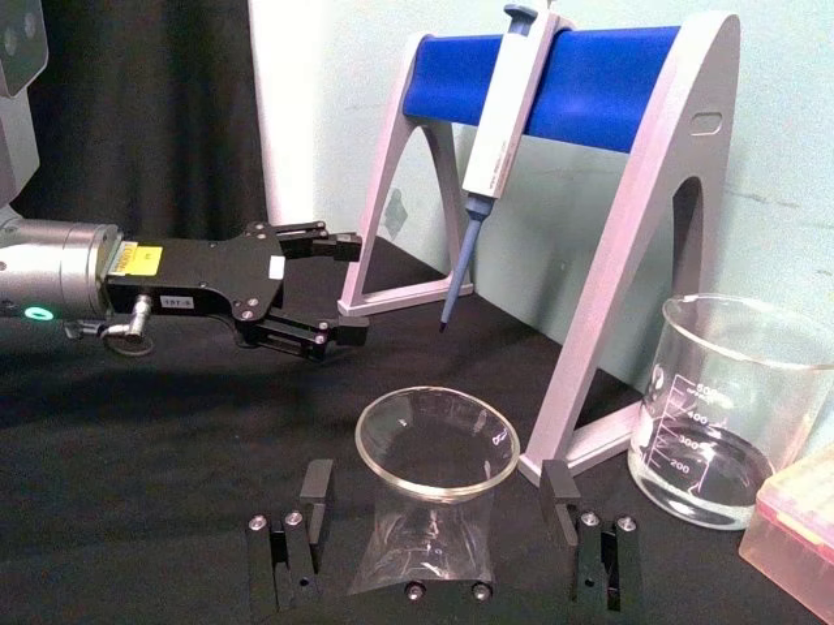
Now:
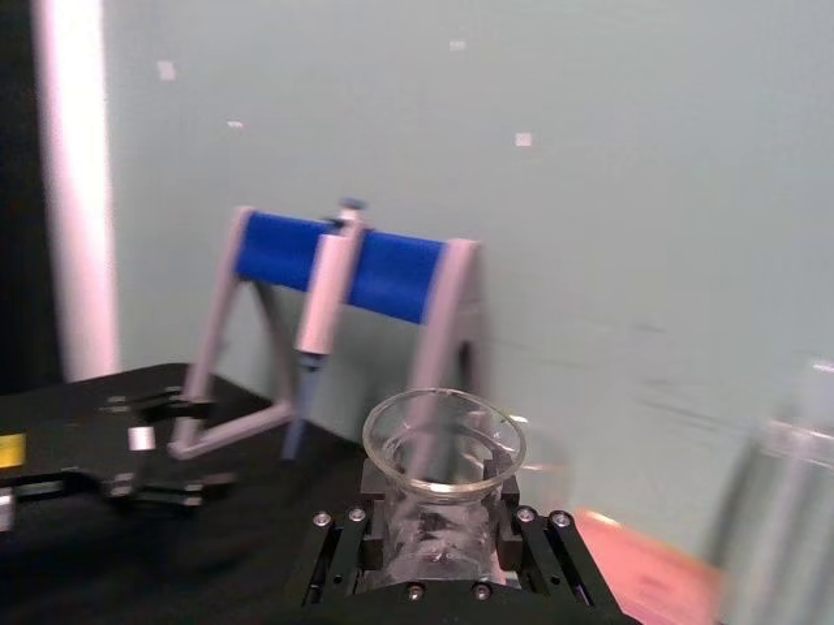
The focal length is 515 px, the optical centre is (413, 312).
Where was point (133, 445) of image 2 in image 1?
[270, 274]
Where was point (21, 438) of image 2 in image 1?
[159, 250]
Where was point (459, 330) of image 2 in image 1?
[686, 160]
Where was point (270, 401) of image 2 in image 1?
[444, 274]
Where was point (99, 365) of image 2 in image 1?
hidden
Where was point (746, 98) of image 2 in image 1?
out of view
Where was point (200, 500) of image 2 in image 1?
[326, 339]
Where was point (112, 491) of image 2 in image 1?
[242, 314]
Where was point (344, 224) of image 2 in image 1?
[528, 16]
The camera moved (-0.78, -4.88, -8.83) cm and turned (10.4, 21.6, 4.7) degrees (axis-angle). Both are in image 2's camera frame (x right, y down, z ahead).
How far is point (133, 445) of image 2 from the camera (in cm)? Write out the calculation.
In image 1: (270, 274)
Lens distortion: small
Corrected for the turn = (270, 274) rotated by (-10.4, -21.6, -4.7) degrees = (22, 394)
Parallax in x = 22 − 133 = -111 px
Pixels from centre = 22 − 413 = -391 px
Depth = (focal length × move right − pixels from centre × move ahead) / parallax = (515 × (-0.78) − (-391) × (-8.83)) / (-111) = (-401.7 − 3452.53) / (-111) = -3854.23 / (-111) = 34.7 cm
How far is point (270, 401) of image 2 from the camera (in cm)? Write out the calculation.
In image 1: (444, 274)
Lens distortion: small
Corrected for the turn = (444, 274) rotated by (-10.4, -21.6, -4.7) degrees = (244, 375)
Parallax in x = 244 − 270 = -26 px
Pixels from centre = 244 − 413 = -169 px
Depth = (focal length × move right − pixels from centre × move ahead) / parallax = (515 × (-0.78) − (-169) × (-8.83)) / (-26) = (-401.7 − 1492.27) / (-26) = -1893.97 / (-26) = 72.8 cm
